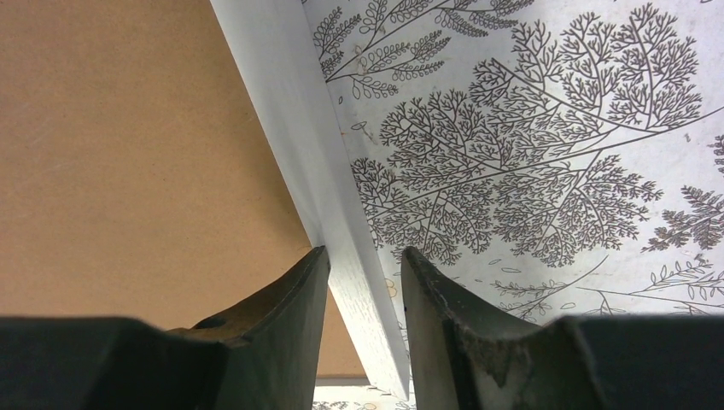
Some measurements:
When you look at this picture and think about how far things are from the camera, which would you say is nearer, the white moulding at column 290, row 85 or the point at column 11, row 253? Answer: The white moulding at column 290, row 85
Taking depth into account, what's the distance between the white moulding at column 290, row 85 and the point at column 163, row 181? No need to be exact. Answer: 7 cm
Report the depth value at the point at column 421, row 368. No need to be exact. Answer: 10 cm
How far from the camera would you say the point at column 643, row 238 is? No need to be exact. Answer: 16 cm
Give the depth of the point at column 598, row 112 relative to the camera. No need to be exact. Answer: 13 cm
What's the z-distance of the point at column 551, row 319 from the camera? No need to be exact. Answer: 19 cm
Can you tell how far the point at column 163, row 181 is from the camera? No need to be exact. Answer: 15 cm
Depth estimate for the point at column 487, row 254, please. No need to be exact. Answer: 17 cm
